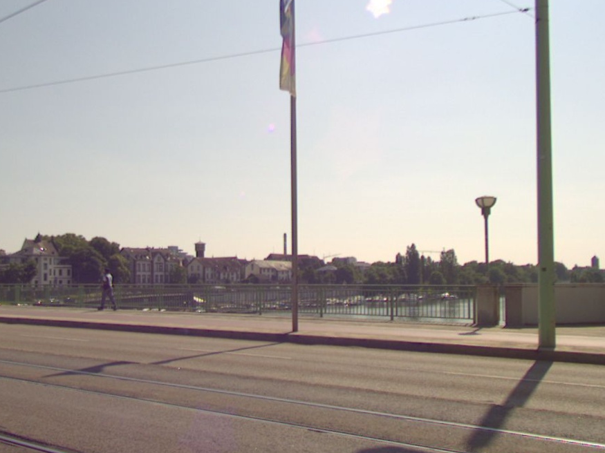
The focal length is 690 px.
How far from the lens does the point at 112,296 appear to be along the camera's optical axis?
2755 cm

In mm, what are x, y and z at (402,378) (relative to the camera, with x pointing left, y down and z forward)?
(-1435, 2194, 10380)

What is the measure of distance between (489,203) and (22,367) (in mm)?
13683

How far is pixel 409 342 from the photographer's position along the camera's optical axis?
50.3 feet

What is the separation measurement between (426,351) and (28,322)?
14577 millimetres

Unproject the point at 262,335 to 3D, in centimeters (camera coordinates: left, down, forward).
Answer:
(103, 269, 1739)

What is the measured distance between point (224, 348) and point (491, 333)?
6.26 m

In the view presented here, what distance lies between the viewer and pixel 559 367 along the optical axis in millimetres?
12662

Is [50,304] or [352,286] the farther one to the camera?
[50,304]

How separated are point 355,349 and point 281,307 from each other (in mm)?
8282

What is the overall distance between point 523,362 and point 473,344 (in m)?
1.59

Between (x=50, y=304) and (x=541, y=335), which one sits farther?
(x=50, y=304)

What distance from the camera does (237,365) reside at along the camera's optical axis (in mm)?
11482

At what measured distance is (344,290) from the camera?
876 inches

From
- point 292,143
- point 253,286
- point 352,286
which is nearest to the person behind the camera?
point 292,143

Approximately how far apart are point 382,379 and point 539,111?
7.18 m

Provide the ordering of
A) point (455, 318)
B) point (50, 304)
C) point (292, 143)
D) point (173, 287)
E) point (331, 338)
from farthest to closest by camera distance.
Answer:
point (50, 304)
point (173, 287)
point (455, 318)
point (292, 143)
point (331, 338)

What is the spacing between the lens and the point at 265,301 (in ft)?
78.2

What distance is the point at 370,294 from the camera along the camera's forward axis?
854 inches

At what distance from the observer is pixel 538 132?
14705mm

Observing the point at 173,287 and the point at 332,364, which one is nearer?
the point at 332,364

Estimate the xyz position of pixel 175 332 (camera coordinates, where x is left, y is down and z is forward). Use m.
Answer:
(3.57, 2.92, 19.08)

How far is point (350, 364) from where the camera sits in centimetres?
1213
